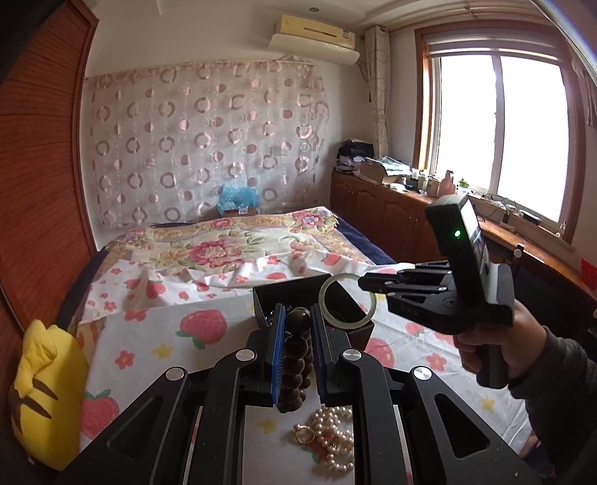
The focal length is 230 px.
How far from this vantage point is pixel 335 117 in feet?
6.690

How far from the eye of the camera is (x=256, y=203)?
2054 mm

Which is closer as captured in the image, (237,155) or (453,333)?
(453,333)

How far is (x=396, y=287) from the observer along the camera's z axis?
0.214m

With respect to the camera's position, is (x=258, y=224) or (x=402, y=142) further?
(x=402, y=142)

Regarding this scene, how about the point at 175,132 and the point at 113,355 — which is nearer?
the point at 113,355

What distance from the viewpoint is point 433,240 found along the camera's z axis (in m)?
1.331

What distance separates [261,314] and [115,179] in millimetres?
2094

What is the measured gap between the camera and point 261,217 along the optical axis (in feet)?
4.771

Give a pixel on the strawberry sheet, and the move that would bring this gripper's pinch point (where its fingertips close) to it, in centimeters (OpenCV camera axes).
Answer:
(194,336), offset (-15.4, 8.8, 17.2)

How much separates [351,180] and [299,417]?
2.097 metres

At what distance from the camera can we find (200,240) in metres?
1.192

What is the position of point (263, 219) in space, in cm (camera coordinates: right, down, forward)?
(-22.3, -21.9, 143.9)

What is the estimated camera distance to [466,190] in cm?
133.2

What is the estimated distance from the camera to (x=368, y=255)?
1.149 metres

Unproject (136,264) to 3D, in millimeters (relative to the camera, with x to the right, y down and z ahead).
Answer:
(-745, 51, 870)

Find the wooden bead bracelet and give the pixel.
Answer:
(297,358)

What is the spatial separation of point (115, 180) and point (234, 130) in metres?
1.175

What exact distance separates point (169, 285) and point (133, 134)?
1.649 meters
